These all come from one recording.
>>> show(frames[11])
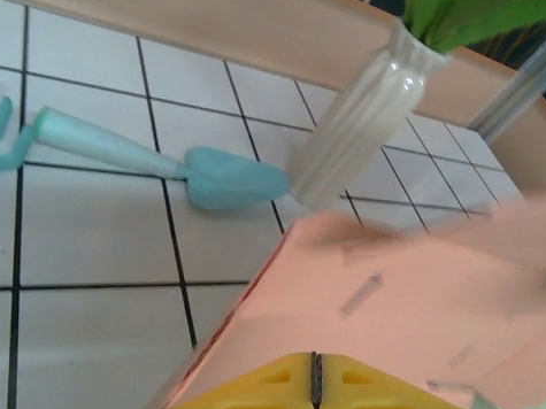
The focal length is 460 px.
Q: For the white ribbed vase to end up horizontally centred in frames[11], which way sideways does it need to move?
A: left
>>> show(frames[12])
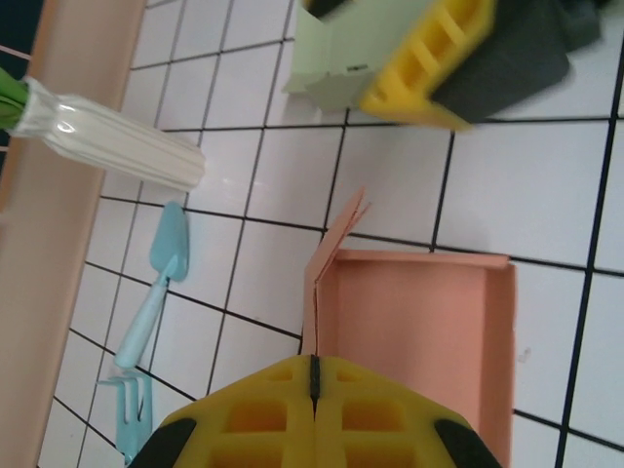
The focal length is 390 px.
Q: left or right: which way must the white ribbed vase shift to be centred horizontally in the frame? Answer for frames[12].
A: right
